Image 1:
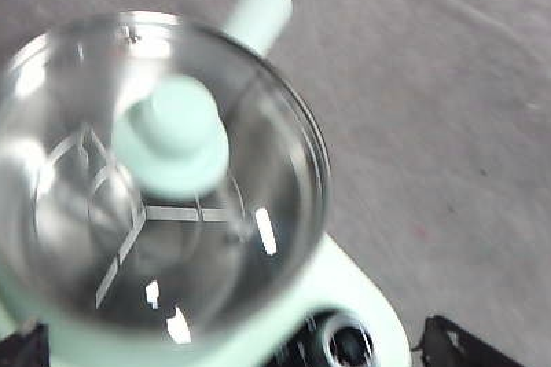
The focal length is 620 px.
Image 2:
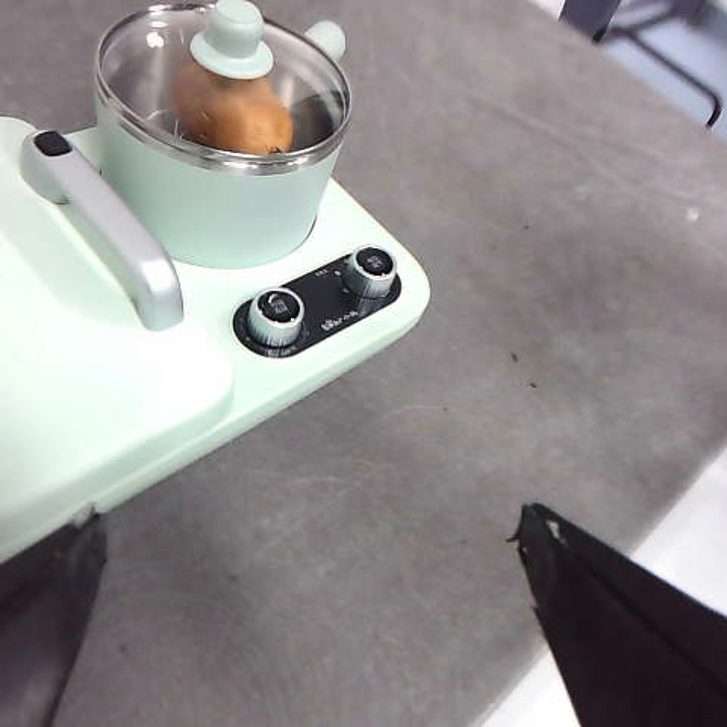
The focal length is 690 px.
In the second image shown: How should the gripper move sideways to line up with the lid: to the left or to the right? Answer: Left
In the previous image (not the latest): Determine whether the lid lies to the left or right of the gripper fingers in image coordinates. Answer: Left
